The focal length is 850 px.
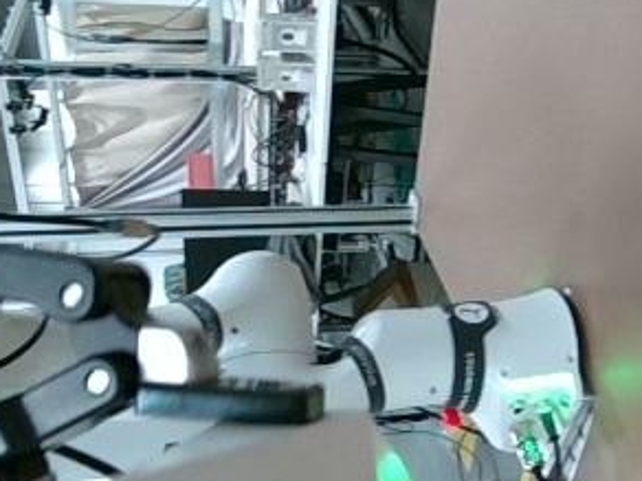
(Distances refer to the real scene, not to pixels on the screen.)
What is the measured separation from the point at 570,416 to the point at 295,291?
0.342m

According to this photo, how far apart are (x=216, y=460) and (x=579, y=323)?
830 millimetres

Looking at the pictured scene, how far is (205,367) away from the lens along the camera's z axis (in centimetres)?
20.9

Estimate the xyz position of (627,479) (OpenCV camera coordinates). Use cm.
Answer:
(32.0, 25.0, 83.9)

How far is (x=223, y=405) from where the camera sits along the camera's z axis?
191 millimetres

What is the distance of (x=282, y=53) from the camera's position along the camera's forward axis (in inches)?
113.68

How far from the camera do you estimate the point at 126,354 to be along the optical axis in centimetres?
22.0

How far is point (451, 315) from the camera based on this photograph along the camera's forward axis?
94.7 centimetres

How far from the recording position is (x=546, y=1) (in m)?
1.029

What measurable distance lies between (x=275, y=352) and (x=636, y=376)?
38.1cm

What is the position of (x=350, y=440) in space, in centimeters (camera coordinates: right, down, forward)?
(0.6, 4.3, 17.9)

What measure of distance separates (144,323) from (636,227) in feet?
2.256

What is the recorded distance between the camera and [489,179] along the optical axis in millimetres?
1247

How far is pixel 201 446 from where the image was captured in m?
0.173

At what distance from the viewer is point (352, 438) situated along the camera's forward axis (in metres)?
0.181

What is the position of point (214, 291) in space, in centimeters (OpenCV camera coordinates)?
(-11.7, 5.8, 97.6)

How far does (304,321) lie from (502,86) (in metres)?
0.457
